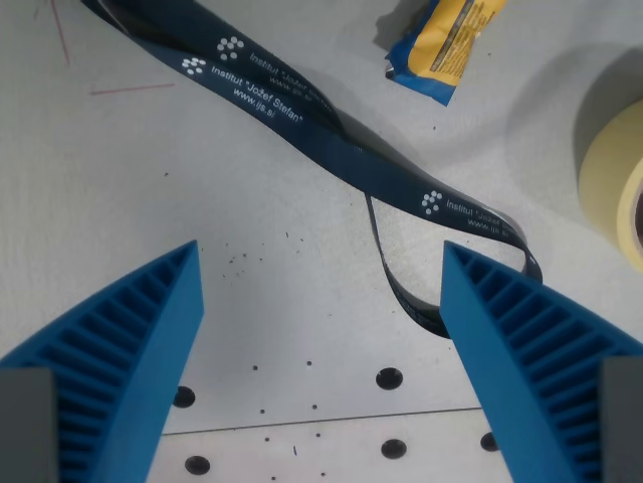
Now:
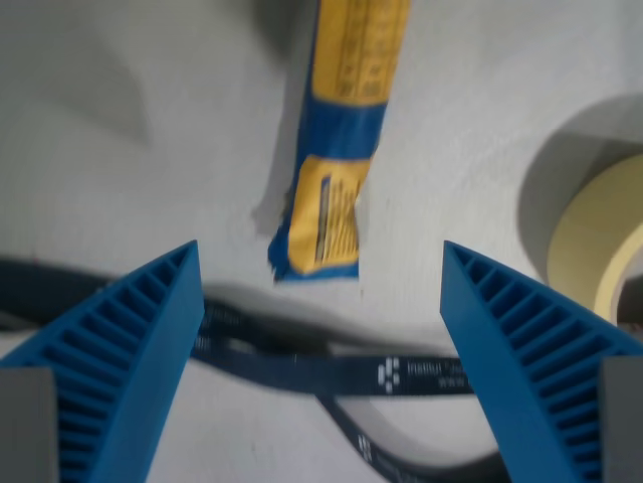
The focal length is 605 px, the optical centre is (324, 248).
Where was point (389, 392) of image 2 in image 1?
[426, 215]
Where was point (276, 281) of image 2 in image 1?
[388, 78]
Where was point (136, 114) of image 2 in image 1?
out of view
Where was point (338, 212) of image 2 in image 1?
[468, 31]
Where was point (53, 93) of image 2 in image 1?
out of view
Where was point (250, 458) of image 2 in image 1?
[283, 243]
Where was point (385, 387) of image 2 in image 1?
[425, 210]
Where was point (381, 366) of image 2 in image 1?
[426, 195]
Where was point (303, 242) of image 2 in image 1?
[427, 48]
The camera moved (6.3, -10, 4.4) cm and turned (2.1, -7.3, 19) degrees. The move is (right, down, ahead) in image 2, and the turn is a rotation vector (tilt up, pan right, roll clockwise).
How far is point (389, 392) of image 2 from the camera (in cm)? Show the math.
Same point in image 1: (426, 215)
Lens distortion: small
With the camera's turn undone = (426, 215) rotated by (-2.1, 7.3, -19) degrees = (492, 191)
Disparity in y = 191 − 392 = -201 px
Pixels from centre = 191 − 248 = -57 px
Depth = (focal length × move down − pixels from centre × move ahead) ÷ disparity = (605 × (-10) − (-57) × 4.4) ÷ (-201) = (-6050 − (-250.8)) ÷ (-201) = -5799.2 ÷ (-201) = 28.9 cm
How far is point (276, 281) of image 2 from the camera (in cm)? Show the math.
Same point in image 1: (388, 78)
Lens distortion: small
With the camera's turn undone = (388, 78) rotated by (-2.1, 7.3, -19) degrees = (409, 75)
Disparity in y = 75 − 281 = -206 px
Pixels from centre = 75 − 248 = -173 px
Depth = (focal length × move down − pixels from centre × move ahead) ÷ disparity = (605 × (-10) − (-173) × 4.4) ÷ (-206) = (-6050 − (-761.2)) ÷ (-206) = -5288.8 ÷ (-206) = 25.7 cm
